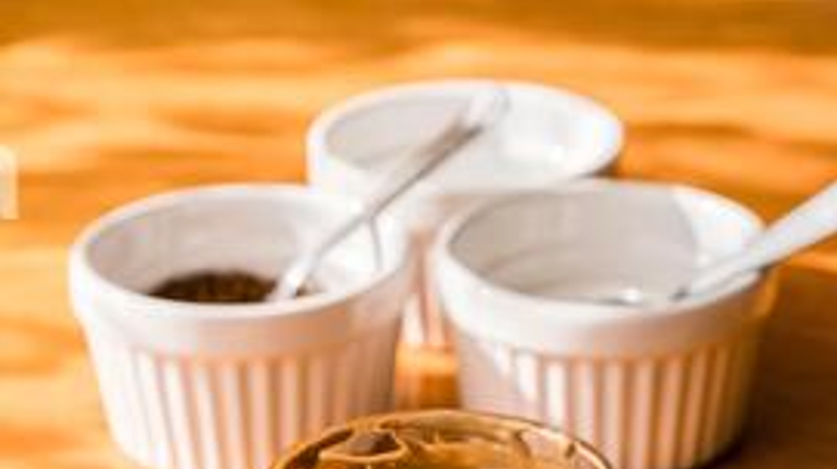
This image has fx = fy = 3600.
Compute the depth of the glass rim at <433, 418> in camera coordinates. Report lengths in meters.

about 0.820 m

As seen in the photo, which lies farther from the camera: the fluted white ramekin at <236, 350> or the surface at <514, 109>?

the surface at <514, 109>

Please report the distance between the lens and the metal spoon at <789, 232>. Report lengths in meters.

about 0.998 m

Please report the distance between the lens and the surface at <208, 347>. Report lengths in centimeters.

about 99.9 cm

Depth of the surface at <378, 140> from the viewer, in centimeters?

about 115.7 cm

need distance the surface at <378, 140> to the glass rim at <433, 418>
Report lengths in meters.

about 0.355 m

